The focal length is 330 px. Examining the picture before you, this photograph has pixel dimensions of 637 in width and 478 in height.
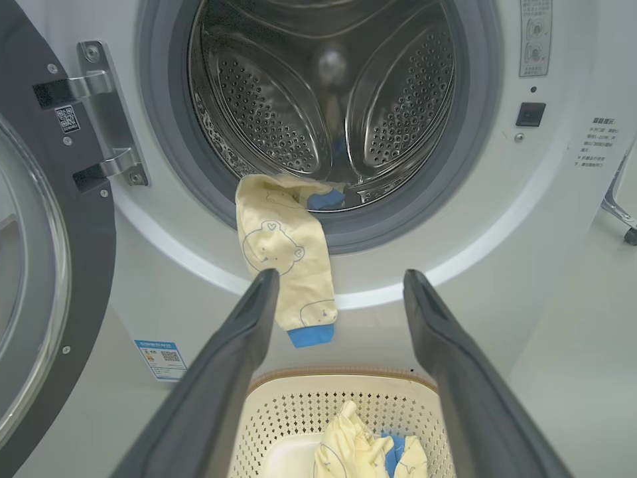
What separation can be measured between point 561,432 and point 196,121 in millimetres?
688

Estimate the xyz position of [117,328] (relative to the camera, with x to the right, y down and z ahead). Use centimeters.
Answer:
(-42.2, 18.9, 71.2)

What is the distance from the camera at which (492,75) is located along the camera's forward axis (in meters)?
0.266

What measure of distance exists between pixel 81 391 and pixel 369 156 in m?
0.699

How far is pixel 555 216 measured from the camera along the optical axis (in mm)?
320

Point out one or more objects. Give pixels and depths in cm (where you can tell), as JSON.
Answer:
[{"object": "door", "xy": [16, 265], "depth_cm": 25.3}, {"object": "drum", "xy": [327, 100]}]

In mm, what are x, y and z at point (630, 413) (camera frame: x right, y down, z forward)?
(527, 298, 502)

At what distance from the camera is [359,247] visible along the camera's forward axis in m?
0.390

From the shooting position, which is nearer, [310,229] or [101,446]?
[310,229]

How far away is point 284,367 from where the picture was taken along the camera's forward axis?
0.512 m

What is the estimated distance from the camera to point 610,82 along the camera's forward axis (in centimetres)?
24.5

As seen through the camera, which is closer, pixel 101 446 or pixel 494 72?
pixel 494 72

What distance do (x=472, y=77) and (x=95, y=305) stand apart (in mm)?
408

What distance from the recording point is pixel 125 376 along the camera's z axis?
24.46 inches

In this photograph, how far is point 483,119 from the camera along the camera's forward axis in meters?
0.287

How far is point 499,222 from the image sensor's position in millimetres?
342

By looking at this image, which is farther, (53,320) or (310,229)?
(310,229)

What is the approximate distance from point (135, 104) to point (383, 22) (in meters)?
0.447
